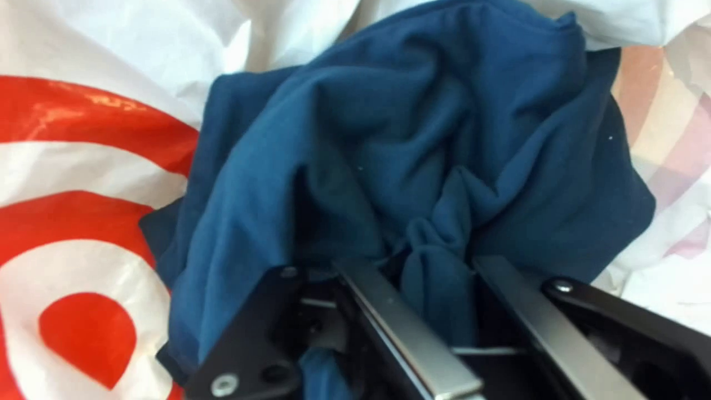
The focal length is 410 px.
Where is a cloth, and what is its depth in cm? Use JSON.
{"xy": [433, 143], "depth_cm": 14.2}
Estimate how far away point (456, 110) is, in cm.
14.4
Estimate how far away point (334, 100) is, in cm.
13.5
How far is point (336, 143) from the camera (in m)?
0.14
